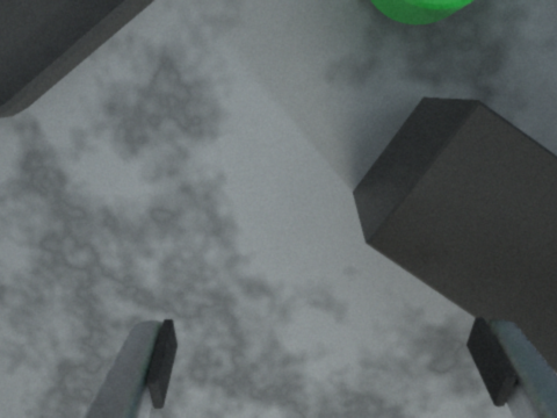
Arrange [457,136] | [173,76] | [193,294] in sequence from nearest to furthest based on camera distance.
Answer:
[457,136]
[173,76]
[193,294]

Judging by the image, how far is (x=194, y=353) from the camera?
205 mm

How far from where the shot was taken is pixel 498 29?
6.22 inches

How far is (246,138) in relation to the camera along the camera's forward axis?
177 mm

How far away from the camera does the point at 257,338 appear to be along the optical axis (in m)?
0.200

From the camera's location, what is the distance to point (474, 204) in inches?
4.37

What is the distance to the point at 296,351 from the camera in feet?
0.653

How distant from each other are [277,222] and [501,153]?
0.316 ft

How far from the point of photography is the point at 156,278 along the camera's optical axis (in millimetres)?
197

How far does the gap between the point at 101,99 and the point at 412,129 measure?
0.122m

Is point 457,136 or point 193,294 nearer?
point 457,136

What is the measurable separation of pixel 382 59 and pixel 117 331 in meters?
0.165

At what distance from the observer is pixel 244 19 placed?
16.6 cm

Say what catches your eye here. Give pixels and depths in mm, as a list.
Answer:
- block [516, 243]: 112 mm

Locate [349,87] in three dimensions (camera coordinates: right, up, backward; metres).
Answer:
(0.027, 0.046, -0.168)

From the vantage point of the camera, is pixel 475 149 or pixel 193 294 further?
pixel 193 294

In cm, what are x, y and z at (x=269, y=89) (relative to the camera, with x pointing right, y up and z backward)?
(-0.3, 4.6, -17.1)

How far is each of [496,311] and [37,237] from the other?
0.185 m
